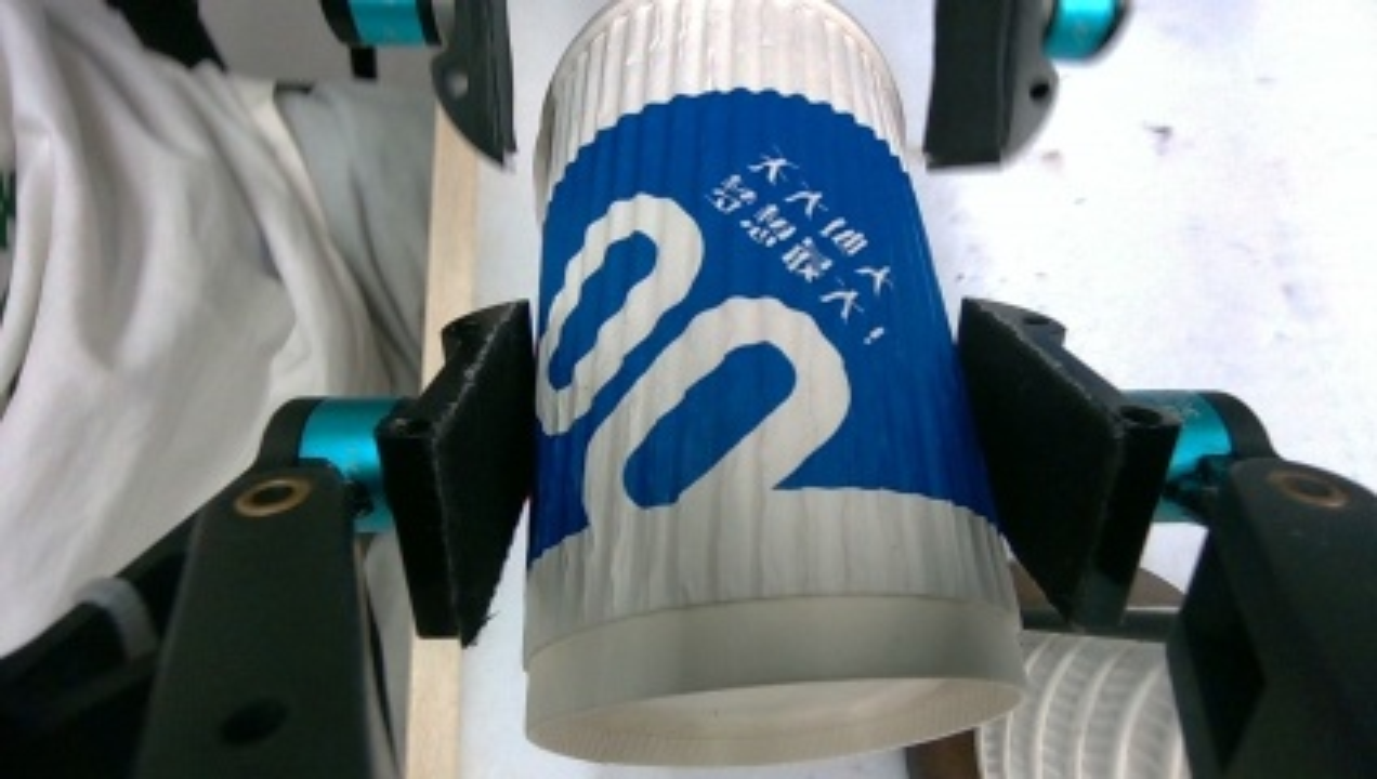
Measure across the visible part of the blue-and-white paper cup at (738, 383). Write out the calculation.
Physical span ≈ 4.8 cm
Endpoints: (540, 383), (959, 383)
Apparent span = 959 - 540 = 419 px
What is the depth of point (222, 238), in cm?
25.9
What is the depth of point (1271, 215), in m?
0.27
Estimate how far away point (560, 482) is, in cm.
7.5
